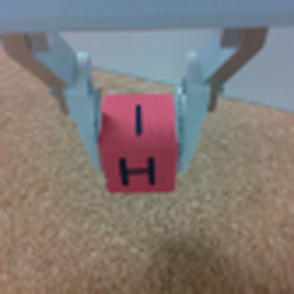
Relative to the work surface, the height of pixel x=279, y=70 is 3.7 centimeters.
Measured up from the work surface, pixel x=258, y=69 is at 3.4 centimeters.
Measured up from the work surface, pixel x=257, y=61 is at 4.1 centimeters.
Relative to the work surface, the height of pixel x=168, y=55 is 2.8 centimeters.
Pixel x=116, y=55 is 1.7 centimeters above the work surface.
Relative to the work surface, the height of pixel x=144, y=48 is 3.0 centimeters.
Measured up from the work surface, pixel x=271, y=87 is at 1.9 centimeters.
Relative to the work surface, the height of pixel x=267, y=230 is 0.0 centimeters.
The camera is 22.5 centimeters above the work surface.
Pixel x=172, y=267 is 0.0 centimeters above the work surface.
